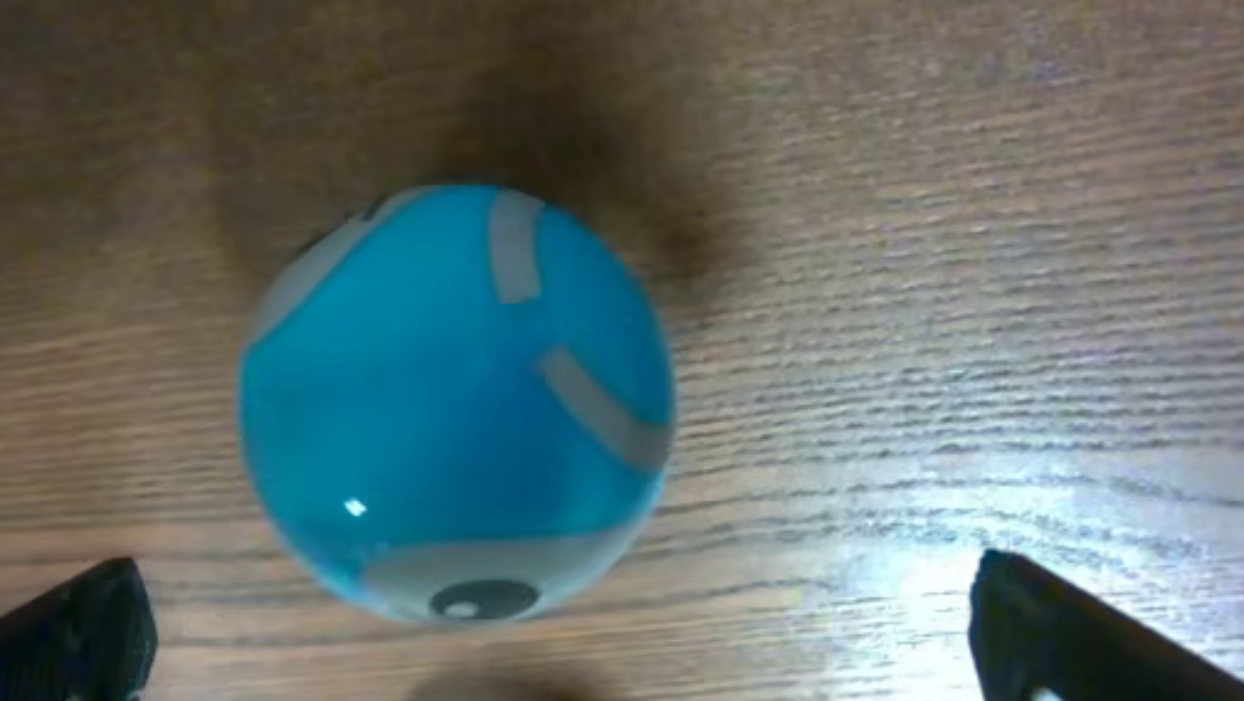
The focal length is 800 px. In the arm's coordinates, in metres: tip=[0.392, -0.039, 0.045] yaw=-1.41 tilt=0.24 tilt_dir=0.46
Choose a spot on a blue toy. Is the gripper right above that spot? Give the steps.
Blue toy: at (455, 376)
Going straight down, the gripper lands at: (536, 603)
Error right in the picture: about -0.009 m
Error up in the picture: about 0.028 m
Picture right, in the arm's axes = (cos(yaw), sin(yaw)) = (cos(-1.41), sin(-1.41)) = (0.160, -0.987)
Picture up, in the arm's axes = (-sin(yaw), cos(yaw)) = (0.987, 0.160)
Move = error right * picture right + error up * picture up = -0.009 * (0.160, -0.987) + 0.028 * (0.987, 0.160) = (0.026, 0.013) m
Target = tip + move = (0.392, -0.039) + (0.026, 0.013) = (0.418, -0.026) m
Distance to move = sqrt(0.026^2 + 0.013^2) = 0.029 m
Lined up (within 0.02 m)? 0.029 >= 0.02, so no
